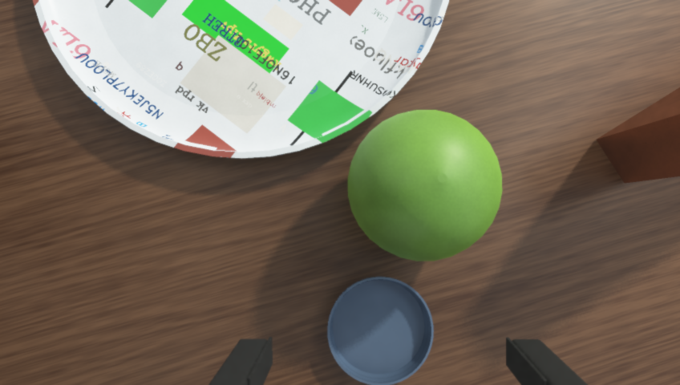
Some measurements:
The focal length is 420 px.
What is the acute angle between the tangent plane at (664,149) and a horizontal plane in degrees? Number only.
90

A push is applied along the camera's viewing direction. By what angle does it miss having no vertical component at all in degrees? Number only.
86

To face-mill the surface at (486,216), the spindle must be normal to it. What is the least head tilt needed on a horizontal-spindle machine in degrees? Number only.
41

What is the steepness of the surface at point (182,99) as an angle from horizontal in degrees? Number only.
2

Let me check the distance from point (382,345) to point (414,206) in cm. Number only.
9.2

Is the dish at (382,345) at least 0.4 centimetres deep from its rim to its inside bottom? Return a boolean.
true

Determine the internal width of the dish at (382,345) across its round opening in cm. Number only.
5.0

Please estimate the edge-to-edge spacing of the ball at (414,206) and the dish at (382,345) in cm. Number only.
1.8

